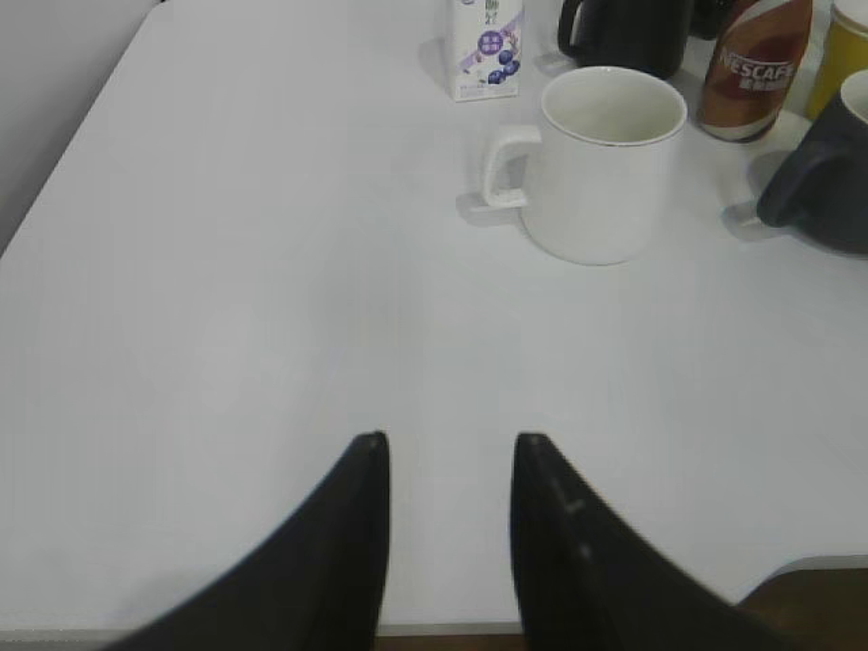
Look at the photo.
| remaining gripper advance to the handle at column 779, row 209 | 28.9 centimeters. |
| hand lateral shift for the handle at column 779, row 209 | Right: 19.7 centimeters. |
